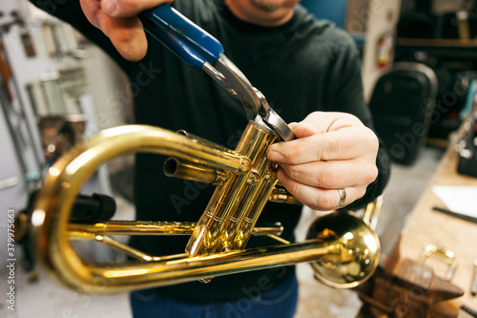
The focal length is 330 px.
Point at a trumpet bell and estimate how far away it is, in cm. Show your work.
Location: (344, 249)
Opposite edges: (337, 212), (353, 286)
Size in the image = √((353 - 337)² + (286 - 212)²) = 76 px
True size ≈ 12.3 cm
Depth = focal length · true size / size in the image = 330 · 12.3 / 76 = 53.4 cm
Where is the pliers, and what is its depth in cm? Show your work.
Location: (210, 62)
Opposite edges: (145, 10), (292, 137)
Size in the image = √((292 - 145)² + (137 - 10)²) = 194 px
True size ≈ 18.9 cm
Depth = focal length · true size / size in the image = 330 · 18.9 / 194 = 32.1 cm
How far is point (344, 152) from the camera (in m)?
0.364
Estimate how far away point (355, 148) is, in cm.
37.1
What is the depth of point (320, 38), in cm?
63.0
